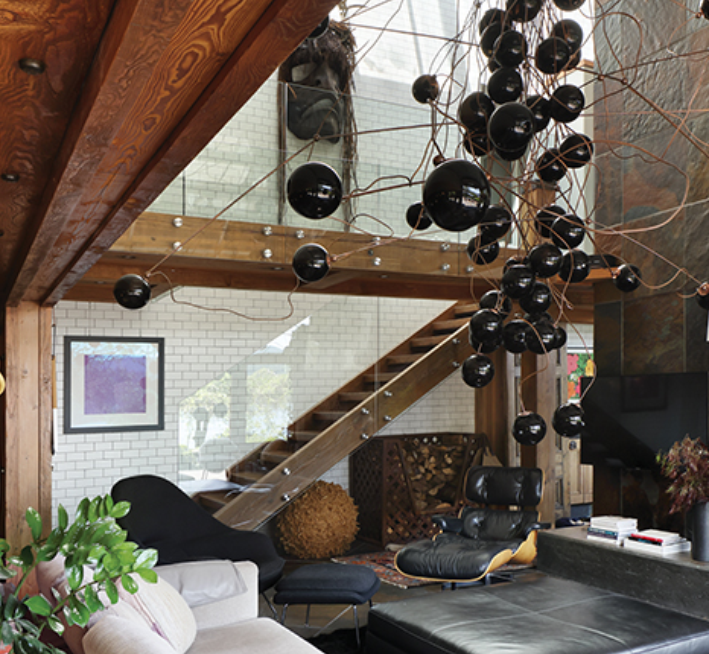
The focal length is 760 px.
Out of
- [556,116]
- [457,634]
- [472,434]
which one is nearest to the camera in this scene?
[556,116]

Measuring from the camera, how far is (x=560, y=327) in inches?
134

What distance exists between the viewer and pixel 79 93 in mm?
2082

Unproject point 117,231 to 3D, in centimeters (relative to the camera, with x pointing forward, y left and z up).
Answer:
(308, 93, 37)

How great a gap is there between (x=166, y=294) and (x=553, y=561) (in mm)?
3670

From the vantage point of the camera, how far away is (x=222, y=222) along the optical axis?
5.40 m

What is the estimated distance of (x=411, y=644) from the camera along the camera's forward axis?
322 centimetres

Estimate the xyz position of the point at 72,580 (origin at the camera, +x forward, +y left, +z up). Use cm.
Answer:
(158, 58, -53)

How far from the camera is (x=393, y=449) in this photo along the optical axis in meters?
7.64

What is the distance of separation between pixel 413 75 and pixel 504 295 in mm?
6487

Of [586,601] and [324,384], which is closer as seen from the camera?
[586,601]

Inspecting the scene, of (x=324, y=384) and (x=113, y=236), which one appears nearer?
(x=113, y=236)

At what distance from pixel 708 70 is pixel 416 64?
4.28 meters

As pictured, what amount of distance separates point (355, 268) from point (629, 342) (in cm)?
222

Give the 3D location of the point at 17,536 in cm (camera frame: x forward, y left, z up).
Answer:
(481, 210, -131)

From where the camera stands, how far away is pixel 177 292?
20.4 feet

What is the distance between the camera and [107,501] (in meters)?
1.69

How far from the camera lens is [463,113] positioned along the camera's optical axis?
2.77m

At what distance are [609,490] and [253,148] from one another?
3874 mm

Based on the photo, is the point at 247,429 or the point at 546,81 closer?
the point at 546,81

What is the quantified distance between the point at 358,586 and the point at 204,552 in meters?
1.33

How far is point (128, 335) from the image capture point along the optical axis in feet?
20.6

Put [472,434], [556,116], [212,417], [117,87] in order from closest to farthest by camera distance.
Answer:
1. [117,87]
2. [556,116]
3. [212,417]
4. [472,434]
